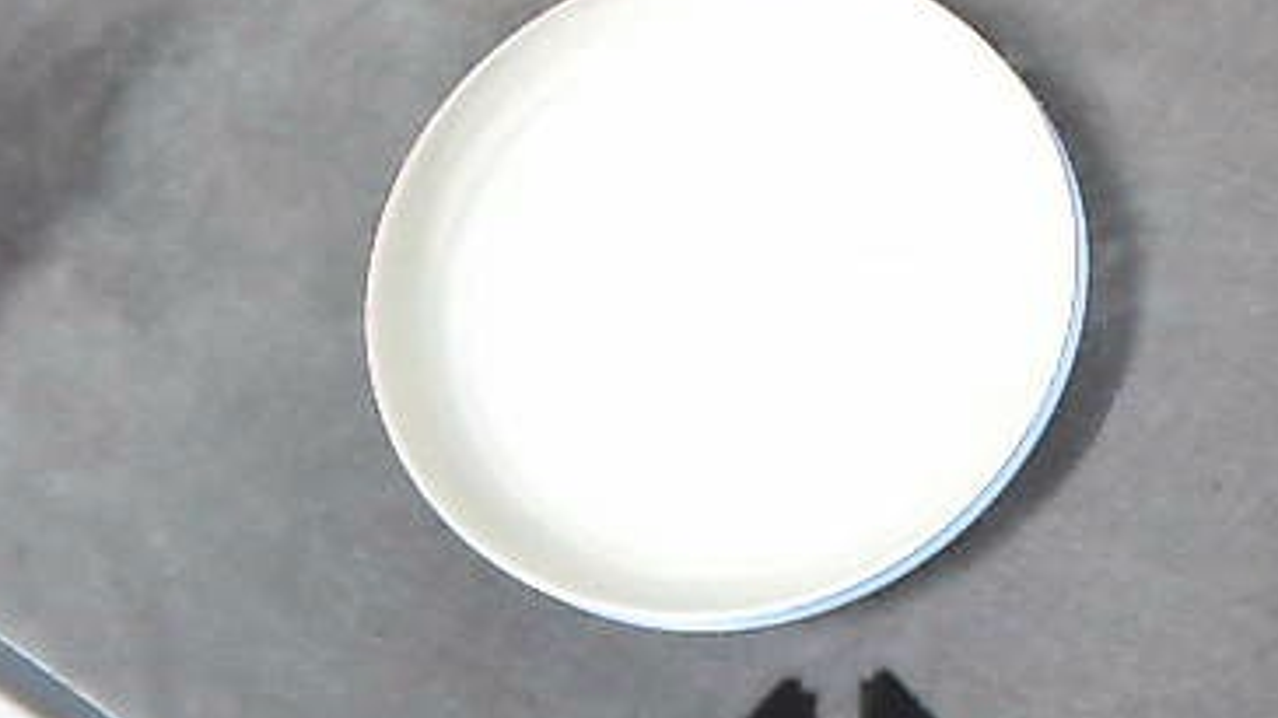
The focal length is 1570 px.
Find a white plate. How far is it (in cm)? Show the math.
Pixel: (726, 278)
Edges: (470, 548), (978, 40)
Apparent size = √((978 − 470)² + (548 − 40)²) = 718 px
Actual size ≈ 20.3 cm
Distance from the camera = focal length × actual size ÷ apparent size = 1570 × 20.3 ÷ 718 = 44.4 cm
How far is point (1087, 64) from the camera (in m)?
0.478
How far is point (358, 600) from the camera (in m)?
0.467
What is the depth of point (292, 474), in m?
0.489
